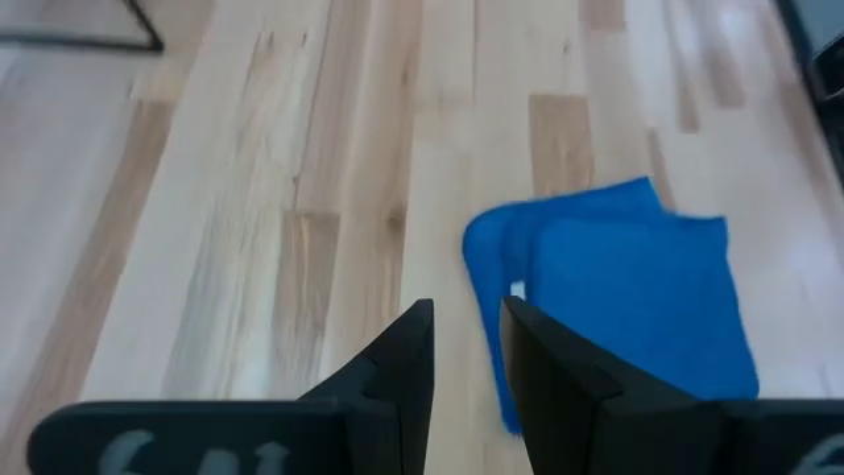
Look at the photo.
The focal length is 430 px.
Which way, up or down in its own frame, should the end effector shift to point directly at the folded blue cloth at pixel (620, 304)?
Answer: down
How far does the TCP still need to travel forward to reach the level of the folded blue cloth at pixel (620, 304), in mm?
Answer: approximately 138 mm
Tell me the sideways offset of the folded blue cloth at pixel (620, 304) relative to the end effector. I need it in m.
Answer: 0.109 m to the right
